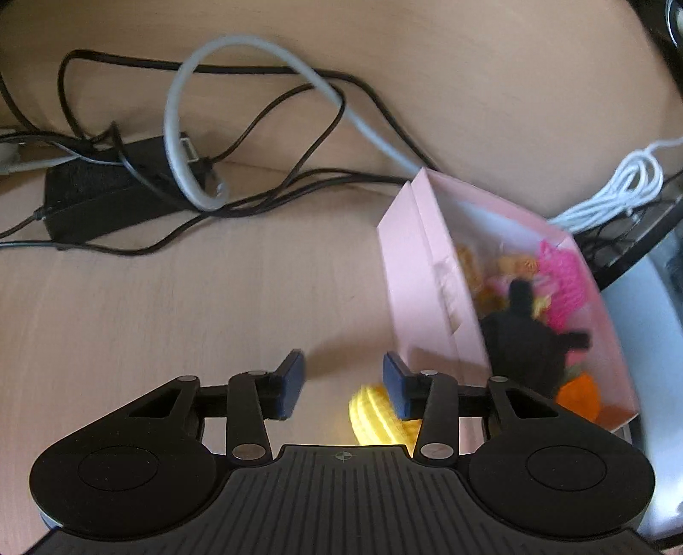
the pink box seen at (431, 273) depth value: 172 mm
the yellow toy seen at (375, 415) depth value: 143 mm
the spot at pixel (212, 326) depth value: 163 mm
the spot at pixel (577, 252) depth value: 251 mm
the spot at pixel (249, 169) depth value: 232 mm
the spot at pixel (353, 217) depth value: 249 mm
